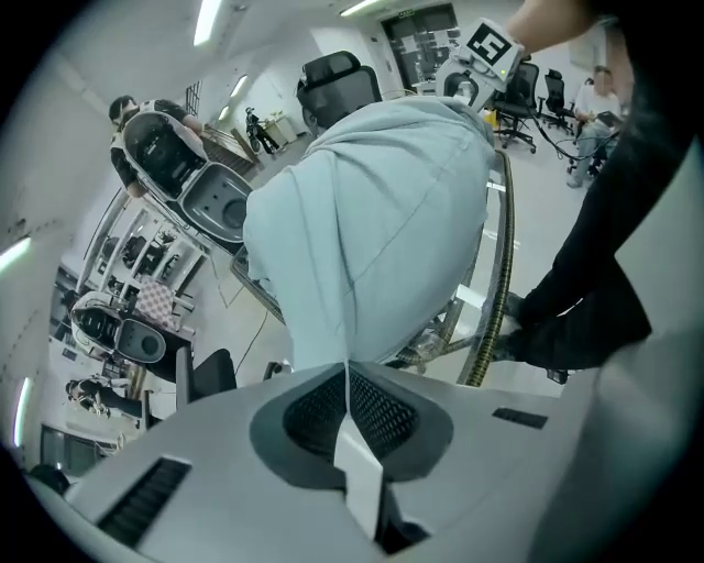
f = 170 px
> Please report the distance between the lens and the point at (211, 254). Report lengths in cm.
About 240.0 cm.
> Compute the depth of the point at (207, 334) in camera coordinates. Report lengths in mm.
1442 mm or so.
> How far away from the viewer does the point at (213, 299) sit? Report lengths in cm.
Maybe 169.2 cm.
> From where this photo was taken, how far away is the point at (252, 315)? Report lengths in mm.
Looks like 1307 mm.
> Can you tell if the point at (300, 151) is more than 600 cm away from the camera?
no
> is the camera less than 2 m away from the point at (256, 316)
yes
